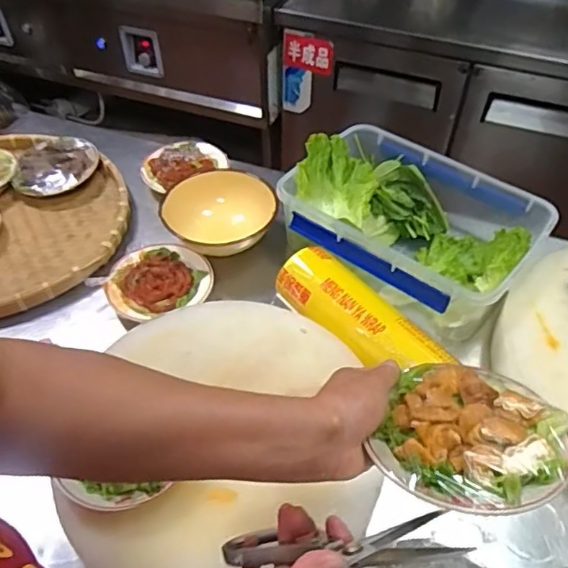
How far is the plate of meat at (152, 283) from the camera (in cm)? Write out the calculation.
Edges: (106, 296), (209, 262)
Real size ≈ 15.9 cm
Size in the image = √((209 - 106)² + (296 - 262)²) = 108 px
Focal length ≈ 570 px
Distance from the camera = focal length × real size / size in the image = 570 × 15.9 / 108 = 83.9 cm
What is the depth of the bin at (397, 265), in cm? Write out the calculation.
Edges: (287, 172), (499, 302)
Real size ≈ 37.5 cm
Size in the image = √((499 - 287)² + (302 - 172)²) = 249 px
Distance from the camera = focal length × real size / size in the image = 570 × 37.5 / 249 = 85.8 cm
